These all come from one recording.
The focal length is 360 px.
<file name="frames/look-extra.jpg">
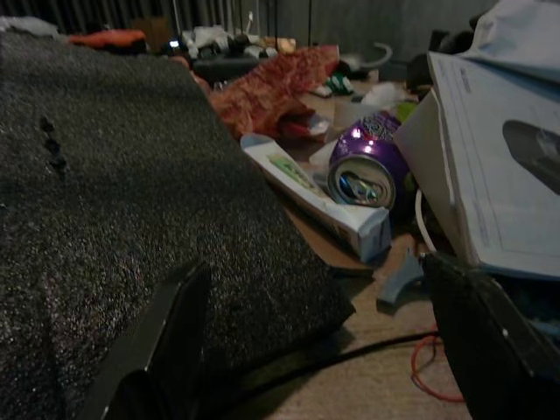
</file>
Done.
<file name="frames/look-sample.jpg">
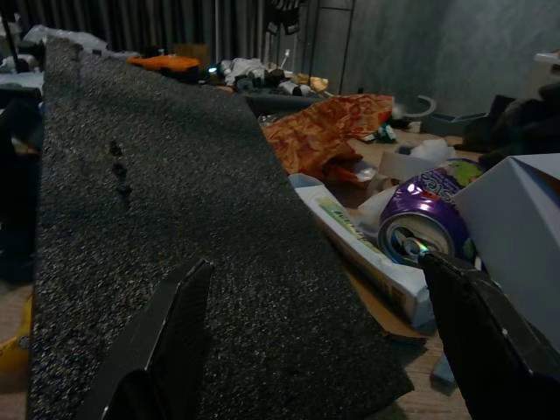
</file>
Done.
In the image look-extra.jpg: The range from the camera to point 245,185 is 20.7 cm.
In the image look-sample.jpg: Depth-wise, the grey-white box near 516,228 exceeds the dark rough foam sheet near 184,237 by 3.4 cm.
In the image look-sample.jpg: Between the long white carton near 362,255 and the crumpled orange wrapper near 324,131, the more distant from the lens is the crumpled orange wrapper.
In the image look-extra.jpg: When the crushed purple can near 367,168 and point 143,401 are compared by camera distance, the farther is the crushed purple can near 367,168.
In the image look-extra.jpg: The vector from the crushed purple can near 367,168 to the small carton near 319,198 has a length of 4.1 cm.
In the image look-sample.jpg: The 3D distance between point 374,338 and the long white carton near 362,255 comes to 6.3 cm.
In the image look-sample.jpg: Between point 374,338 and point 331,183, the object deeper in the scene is point 331,183.
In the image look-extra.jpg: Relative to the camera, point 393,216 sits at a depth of 24.1 cm.
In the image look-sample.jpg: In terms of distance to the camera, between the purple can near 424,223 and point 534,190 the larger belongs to the purple can near 424,223.
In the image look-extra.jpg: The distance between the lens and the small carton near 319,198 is 22.7 cm.
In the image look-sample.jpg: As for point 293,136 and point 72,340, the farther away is point 293,136.
